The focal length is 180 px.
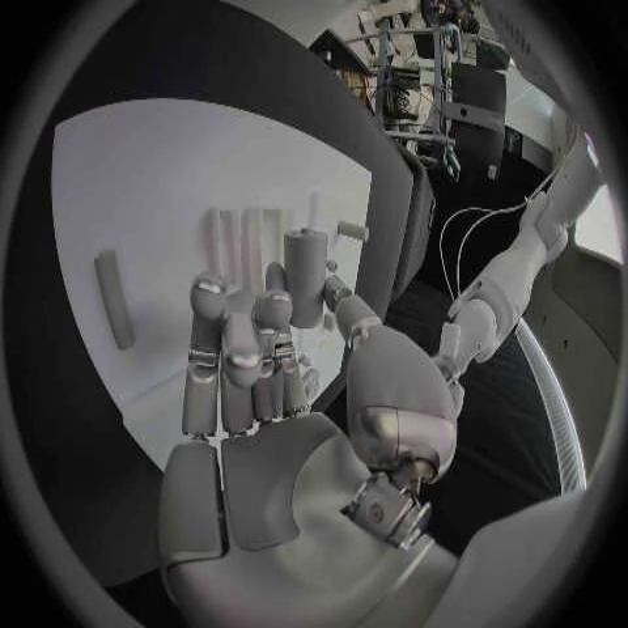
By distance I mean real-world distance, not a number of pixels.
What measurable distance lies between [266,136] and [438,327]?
2426mm

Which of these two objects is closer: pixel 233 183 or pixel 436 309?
pixel 233 183

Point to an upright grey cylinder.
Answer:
(304, 278)

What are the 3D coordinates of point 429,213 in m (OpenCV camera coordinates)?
(1.143, -0.742, 1.331)

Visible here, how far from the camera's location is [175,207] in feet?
0.292

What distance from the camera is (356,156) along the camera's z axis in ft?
0.724

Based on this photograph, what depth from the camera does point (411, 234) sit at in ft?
2.701

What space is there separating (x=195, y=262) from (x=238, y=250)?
0.121 feet

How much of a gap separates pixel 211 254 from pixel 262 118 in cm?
9.9

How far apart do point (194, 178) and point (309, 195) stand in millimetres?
118

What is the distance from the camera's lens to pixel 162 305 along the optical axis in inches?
4.00

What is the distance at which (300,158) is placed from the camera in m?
0.149

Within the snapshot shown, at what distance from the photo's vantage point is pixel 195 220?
0.103m

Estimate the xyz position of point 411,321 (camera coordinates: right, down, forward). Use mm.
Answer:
(1191, 83, 1833)

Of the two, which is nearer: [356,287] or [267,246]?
[267,246]

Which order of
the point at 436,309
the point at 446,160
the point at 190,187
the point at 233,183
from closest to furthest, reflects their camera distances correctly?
the point at 190,187 → the point at 233,183 → the point at 446,160 → the point at 436,309

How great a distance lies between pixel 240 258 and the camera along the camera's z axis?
0.140 metres

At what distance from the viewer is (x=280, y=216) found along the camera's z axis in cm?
15.6
